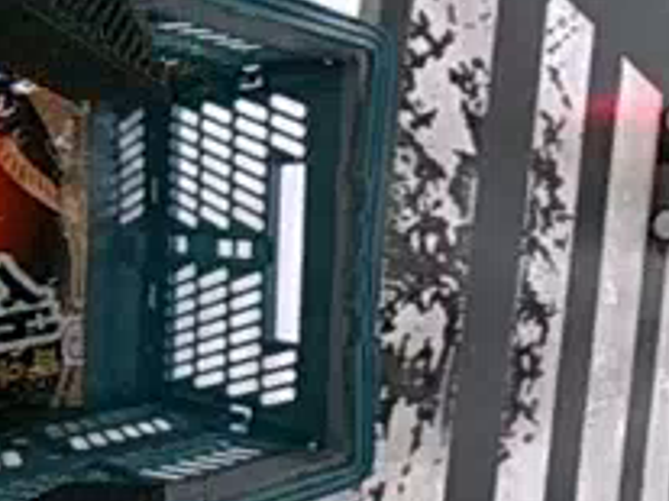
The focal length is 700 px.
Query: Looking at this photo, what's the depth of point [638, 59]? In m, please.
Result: Roughly 3.02 m.
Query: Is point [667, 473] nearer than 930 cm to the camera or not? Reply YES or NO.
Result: YES.
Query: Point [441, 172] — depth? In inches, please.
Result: Roughly 76 in.
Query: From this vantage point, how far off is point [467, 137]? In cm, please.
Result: Roughly 202 cm.
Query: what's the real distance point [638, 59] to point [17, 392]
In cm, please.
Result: Roughly 320 cm.
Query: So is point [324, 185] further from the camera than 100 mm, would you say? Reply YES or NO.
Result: YES.
